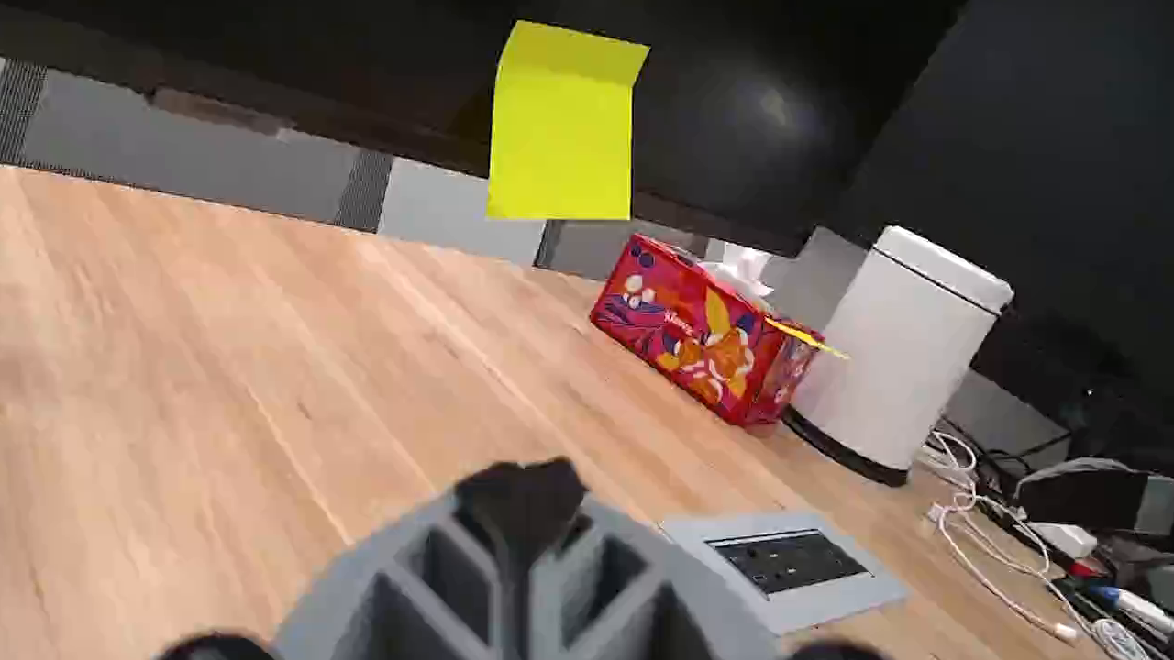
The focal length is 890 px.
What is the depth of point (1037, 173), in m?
1.29
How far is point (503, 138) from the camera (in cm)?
33.1
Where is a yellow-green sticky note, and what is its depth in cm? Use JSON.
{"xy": [560, 108], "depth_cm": 34.0}
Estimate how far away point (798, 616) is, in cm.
60.1
